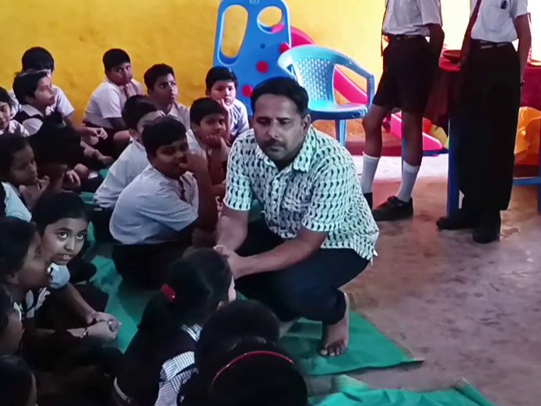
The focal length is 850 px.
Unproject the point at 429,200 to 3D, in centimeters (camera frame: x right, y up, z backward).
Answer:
(83, 1, -438)

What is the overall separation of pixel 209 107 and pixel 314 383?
1.51 metres

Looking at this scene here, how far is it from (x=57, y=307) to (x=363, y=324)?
0.99 meters

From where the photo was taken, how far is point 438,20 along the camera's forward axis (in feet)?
12.6

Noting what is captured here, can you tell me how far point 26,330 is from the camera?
238 centimetres

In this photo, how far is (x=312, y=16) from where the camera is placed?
529cm

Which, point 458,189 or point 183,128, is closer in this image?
point 183,128

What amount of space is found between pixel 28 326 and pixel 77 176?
5.27ft

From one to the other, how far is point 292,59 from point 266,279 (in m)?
2.52

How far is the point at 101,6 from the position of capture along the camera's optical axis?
4968 millimetres

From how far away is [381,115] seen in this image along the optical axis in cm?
404

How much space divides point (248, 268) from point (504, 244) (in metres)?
1.66

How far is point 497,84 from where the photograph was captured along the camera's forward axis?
355 cm

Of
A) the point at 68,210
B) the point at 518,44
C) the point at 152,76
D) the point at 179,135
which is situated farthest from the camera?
the point at 152,76

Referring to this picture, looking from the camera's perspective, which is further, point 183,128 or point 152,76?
point 152,76

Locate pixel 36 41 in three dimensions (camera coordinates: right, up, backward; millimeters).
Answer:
(-1344, 927, -4923)

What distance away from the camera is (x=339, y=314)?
2.62m

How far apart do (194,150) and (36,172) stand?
0.65m

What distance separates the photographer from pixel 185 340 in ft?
5.75

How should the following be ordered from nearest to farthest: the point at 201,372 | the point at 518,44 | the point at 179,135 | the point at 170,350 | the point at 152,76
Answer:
the point at 201,372 → the point at 170,350 → the point at 179,135 → the point at 518,44 → the point at 152,76

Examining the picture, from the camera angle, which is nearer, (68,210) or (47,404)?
(47,404)

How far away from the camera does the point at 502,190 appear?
3.66m

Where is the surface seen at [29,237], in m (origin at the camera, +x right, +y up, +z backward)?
(-0.63, -0.09, -2.24)
